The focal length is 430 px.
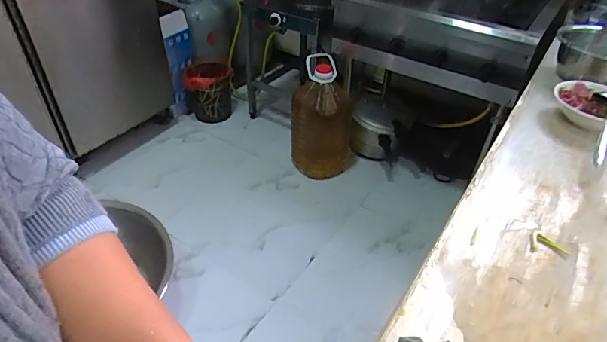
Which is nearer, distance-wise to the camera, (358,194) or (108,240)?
(108,240)

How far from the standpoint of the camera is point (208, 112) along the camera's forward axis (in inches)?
77.07

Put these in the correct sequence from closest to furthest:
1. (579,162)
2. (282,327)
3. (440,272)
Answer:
(440,272)
(579,162)
(282,327)

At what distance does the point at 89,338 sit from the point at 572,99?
3.193 ft

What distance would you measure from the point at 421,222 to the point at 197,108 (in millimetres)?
1116

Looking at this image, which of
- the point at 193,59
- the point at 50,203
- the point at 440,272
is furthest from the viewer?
the point at 193,59

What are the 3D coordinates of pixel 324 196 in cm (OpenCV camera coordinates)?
(8.0, 9.8, 164.4)

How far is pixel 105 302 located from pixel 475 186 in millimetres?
608

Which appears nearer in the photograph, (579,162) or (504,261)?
(504,261)

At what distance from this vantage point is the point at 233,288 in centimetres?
135.9

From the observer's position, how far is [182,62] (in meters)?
2.002

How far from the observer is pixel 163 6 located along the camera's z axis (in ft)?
6.263

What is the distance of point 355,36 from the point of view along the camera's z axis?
1.505 meters

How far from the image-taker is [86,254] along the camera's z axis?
304 mm

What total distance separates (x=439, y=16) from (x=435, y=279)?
1139 mm

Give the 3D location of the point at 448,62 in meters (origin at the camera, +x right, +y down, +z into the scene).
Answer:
(0.494, -0.371, 1.449)

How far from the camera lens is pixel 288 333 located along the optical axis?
4.100 ft

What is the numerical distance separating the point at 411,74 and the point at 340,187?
1.639ft

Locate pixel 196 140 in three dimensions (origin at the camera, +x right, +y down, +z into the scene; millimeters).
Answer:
(-479, -136, 1897)

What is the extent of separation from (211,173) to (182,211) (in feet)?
0.788

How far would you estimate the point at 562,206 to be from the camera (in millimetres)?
684

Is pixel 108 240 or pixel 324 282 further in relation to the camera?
pixel 324 282

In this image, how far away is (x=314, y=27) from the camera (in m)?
1.607
